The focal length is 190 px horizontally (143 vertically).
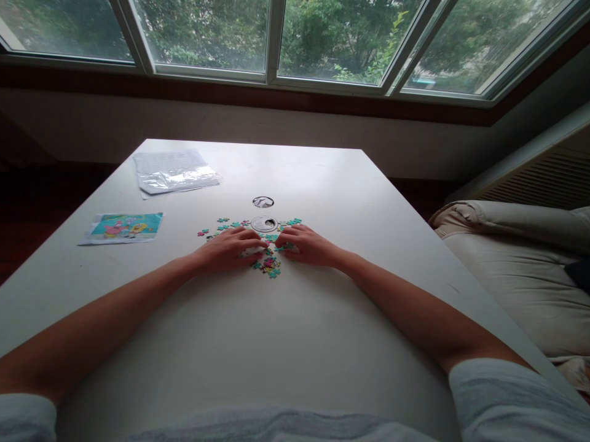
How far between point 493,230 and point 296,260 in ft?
4.48

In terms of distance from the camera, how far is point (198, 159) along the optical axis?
64.5 centimetres

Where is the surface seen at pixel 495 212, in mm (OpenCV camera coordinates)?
(1064, -56, 1172)

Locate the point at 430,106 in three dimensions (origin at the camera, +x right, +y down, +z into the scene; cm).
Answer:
(86.2, -98.4, 135.3)

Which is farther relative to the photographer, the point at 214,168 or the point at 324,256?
the point at 214,168

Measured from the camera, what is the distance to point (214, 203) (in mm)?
503

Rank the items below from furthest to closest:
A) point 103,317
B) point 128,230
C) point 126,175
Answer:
point 126,175 → point 128,230 → point 103,317

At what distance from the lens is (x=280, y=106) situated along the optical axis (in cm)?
121.9

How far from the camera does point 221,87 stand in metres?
1.07

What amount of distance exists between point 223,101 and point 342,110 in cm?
75.7

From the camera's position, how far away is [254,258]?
0.39 meters

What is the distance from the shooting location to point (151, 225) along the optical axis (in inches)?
16.48

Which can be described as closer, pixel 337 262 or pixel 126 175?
pixel 337 262

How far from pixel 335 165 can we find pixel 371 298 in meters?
0.62

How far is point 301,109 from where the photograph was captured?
49.46 inches

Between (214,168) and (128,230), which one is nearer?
(128,230)

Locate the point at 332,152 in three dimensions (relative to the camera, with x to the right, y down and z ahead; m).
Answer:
(0.154, -0.386, 0.840)

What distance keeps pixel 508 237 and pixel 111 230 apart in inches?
77.49

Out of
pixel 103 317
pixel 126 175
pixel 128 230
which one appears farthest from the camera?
pixel 126 175

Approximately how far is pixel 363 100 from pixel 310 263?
1445mm

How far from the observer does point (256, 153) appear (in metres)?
0.75

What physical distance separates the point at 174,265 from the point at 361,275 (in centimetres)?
32.3

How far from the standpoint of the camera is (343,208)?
0.57 metres
